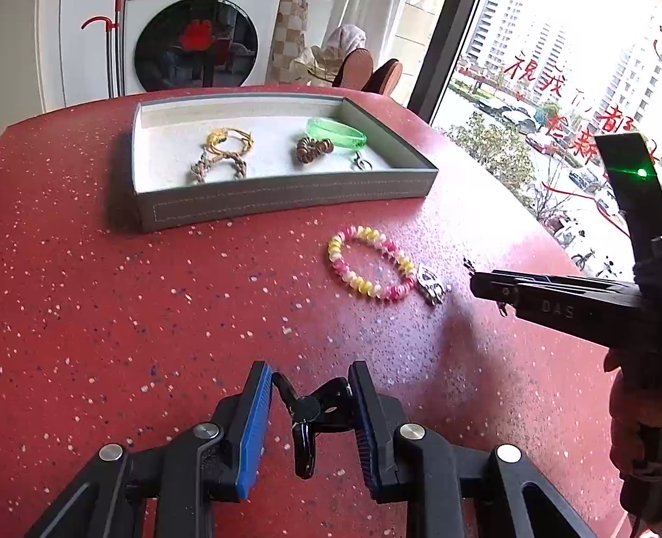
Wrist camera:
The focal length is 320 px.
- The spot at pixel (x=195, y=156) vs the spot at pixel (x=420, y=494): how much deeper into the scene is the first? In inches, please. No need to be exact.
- Roughly 9 inches
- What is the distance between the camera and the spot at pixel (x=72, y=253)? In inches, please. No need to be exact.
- Roughly 7 inches
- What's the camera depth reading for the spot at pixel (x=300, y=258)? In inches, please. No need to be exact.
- Roughly 9 inches
